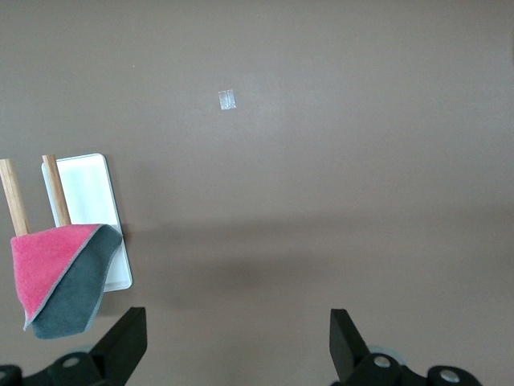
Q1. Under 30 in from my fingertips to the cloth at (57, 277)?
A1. Yes

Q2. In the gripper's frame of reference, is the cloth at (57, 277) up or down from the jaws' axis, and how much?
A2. 2.8 in down

